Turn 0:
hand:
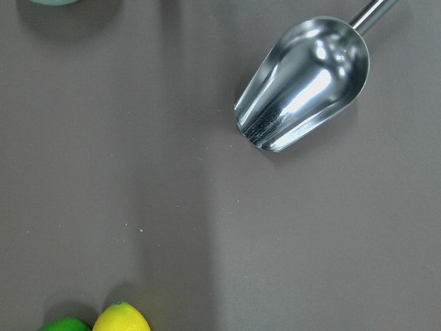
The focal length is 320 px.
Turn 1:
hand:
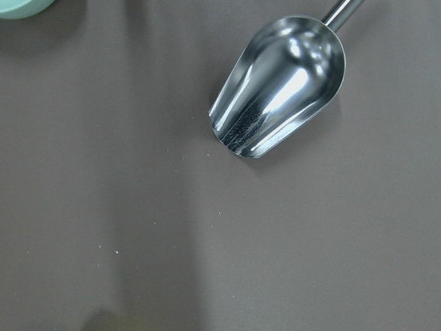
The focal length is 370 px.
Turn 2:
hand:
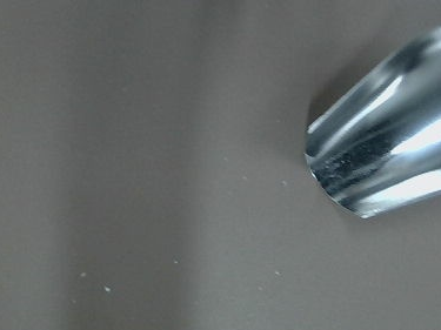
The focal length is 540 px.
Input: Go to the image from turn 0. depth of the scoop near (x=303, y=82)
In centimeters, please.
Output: Roughly 33cm
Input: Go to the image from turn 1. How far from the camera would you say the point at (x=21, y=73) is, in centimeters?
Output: Roughly 40cm
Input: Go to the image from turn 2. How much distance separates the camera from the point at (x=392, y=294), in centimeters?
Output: Roughly 39cm
